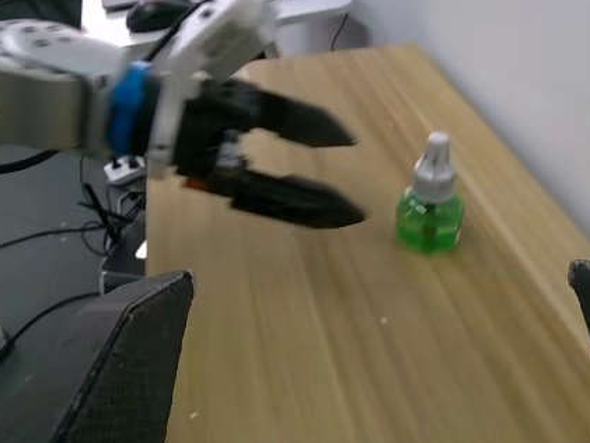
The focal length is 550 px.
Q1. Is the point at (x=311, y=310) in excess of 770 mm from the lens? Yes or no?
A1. No

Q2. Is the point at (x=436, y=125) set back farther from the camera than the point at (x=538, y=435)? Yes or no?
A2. Yes

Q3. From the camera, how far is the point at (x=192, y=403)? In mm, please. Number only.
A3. 290

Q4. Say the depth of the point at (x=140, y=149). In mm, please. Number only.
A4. 315

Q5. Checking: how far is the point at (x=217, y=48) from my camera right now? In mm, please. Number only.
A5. 291

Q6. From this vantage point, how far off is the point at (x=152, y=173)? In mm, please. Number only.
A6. 312

